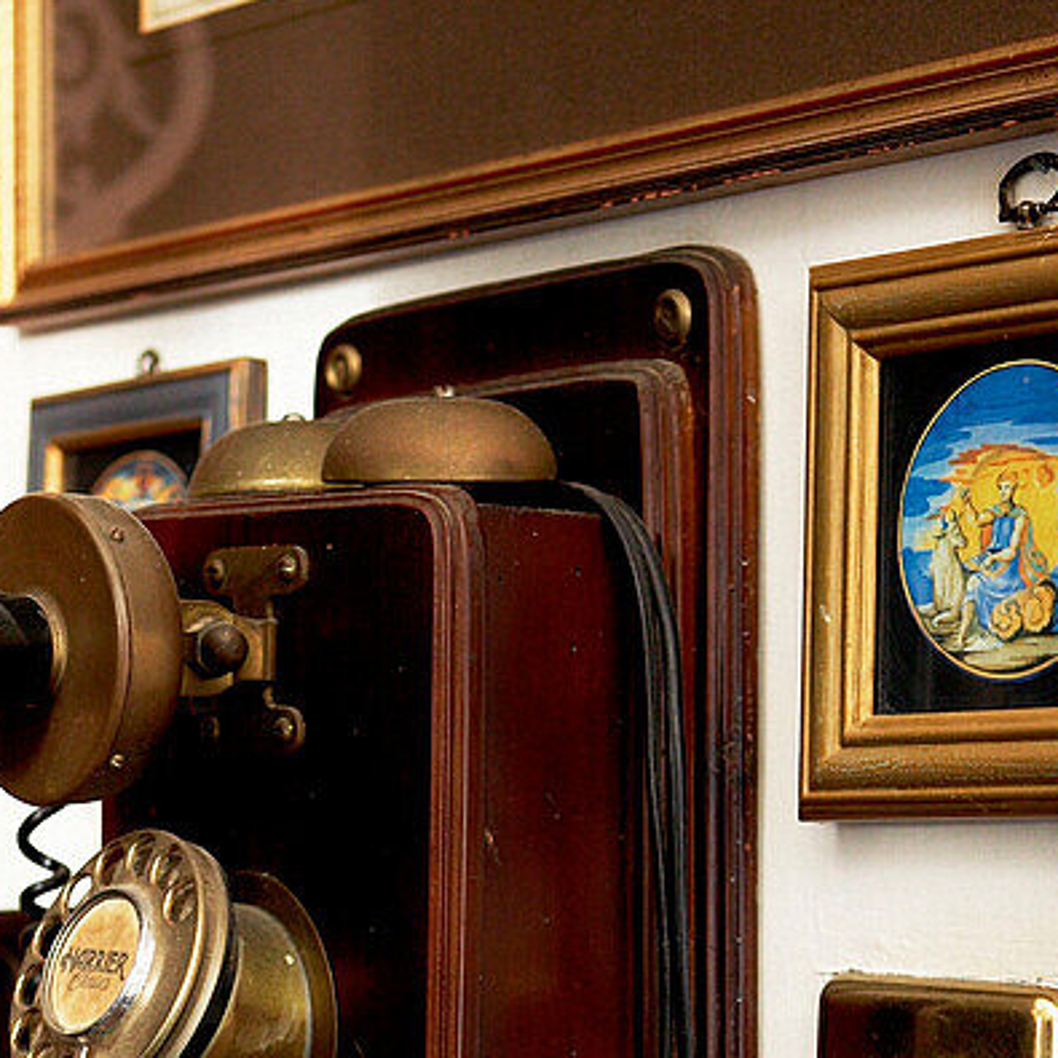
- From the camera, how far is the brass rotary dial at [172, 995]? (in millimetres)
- 1201mm.
